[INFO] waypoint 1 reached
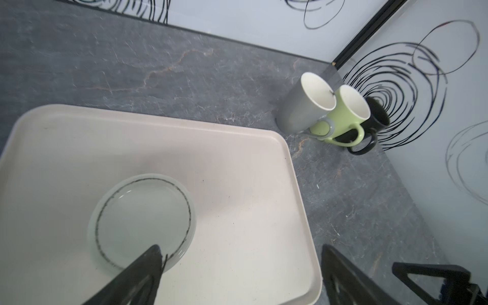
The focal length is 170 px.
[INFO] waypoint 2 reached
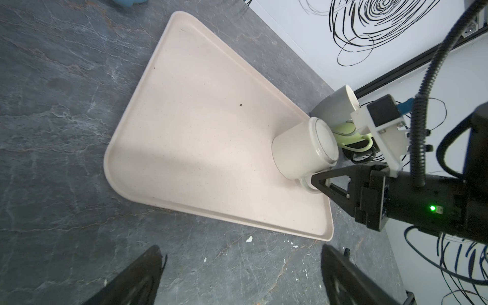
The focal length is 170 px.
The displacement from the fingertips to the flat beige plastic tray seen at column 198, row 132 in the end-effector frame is 5.4 centimeters to the left, 1.4 centimeters up and 14.7 centimeters forward.
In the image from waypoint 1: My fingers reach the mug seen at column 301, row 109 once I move 11.1 centimeters to the right, 1.8 centimeters up and 24.9 centimeters forward.
